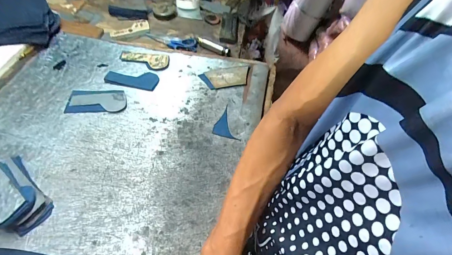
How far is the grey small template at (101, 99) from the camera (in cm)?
60.6
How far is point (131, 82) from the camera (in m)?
0.651
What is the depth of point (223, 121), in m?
0.581
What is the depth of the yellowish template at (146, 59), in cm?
69.8
